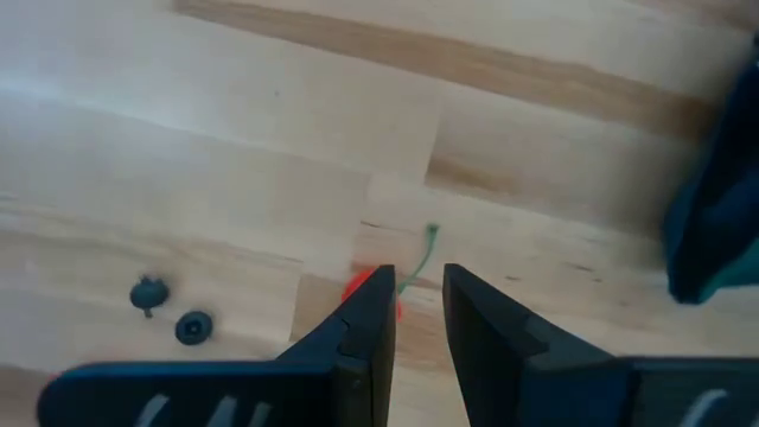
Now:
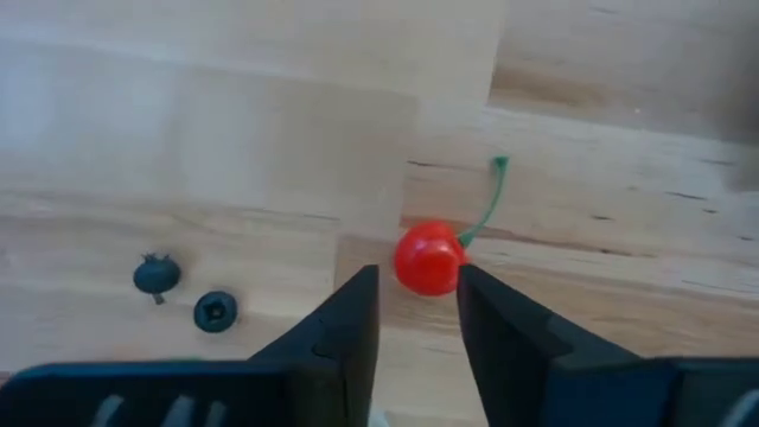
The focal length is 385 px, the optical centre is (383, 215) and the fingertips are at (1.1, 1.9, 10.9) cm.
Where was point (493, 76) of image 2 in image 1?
[430, 163]
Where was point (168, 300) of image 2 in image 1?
[155, 315]
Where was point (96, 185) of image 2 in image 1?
[107, 217]
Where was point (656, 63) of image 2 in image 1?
[554, 166]
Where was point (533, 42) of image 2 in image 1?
[461, 141]
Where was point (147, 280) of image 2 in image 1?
[141, 297]
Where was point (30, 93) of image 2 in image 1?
[63, 142]
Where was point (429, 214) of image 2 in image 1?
[374, 263]
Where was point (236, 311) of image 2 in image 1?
[211, 328]
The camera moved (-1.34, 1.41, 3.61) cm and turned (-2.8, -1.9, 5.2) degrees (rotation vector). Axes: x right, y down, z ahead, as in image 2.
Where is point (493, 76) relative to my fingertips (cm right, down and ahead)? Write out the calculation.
Match in image 1: (430, 163)
Lens distortion: small
Corrected for the turn = (430, 163) rotated by (2.8, 1.9, -5.2) degrees = (438, 139)
Shift in y = 139 - 76 = 63 px
Pixels from centre = 139 - 215 = -76 px
Depth = (focal length · move down - pixels from centre · move ahead) / shift = (385 · 1.41 - (-76) · 3.61) / 63 = (542.85 - (-274.36)) / 63 = 817.21 / 63 = 13.0 cm
Right of the camera = (x - centre x) · depth / focal length = (493 - 383) · 13.0 / 385 = 3.7 cm
Down from the camera = (y - centre y) · depth / focal length = (76 - 215) · 13.0 / 385 = -4.7 cm
From the fingertips = (right, down, depth) - fingertips = (3.7, -4.7, 13.0) - (1.1, 1.9, 10.9) = (2.6, -6.6, 2.1) cm
Between the fingers? no
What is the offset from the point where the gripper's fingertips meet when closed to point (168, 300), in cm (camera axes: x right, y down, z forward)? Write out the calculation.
Match in image 1: (155, 315)
Lens distortion: small, but the point shifts too little to triangulate reliably
Estimated depth ≈ 15.0 cm
Right of the camera ≈ -8.5 cm
Down from the camera ≈ 3.4 cm
From the fingertips = (right, down, depth) - fingertips = (-8.5, 3.4, 15.0) - (1.1, 1.9, 10.9) = (-9.6, 1.5, 4.1) cm
Between the fingers? no
